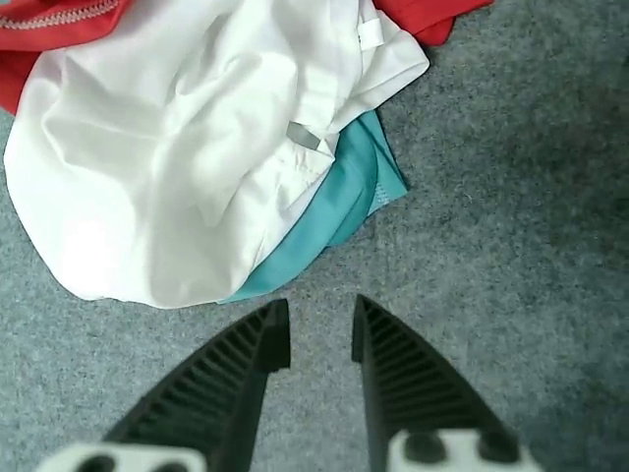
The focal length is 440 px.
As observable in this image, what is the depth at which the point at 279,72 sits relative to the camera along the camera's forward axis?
0.224 m

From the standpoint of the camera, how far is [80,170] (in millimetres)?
196

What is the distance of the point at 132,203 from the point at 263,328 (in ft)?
0.354

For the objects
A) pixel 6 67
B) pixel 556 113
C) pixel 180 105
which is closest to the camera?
pixel 6 67

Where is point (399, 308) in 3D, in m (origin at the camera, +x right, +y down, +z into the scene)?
(0.052, 0.043, 0.270)

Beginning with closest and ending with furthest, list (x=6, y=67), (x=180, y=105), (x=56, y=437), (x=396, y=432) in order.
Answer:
(x=396, y=432), (x=6, y=67), (x=180, y=105), (x=56, y=437)

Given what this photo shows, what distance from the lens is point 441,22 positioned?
25.9cm

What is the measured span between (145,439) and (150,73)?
17.7cm

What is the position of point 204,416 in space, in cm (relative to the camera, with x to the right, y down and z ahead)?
(-2.1, 3.4, 8.6)

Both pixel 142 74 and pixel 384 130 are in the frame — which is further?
pixel 384 130

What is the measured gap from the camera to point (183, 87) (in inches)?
8.68

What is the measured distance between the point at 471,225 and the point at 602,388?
0.111 m

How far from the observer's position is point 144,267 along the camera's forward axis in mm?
195

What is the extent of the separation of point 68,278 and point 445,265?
0.201 metres

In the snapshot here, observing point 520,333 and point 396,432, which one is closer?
point 396,432

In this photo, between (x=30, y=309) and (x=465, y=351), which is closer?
(x=465, y=351)

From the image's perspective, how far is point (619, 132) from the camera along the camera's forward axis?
24.1 cm

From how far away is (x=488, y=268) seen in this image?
0.844 ft

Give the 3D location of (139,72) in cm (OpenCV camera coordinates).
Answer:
(-8.0, -7.6, 20.5)

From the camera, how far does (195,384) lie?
9.5 cm

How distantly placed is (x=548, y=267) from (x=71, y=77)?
25.7 centimetres

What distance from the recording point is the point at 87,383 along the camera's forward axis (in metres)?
0.331

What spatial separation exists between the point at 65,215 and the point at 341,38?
0.162 metres
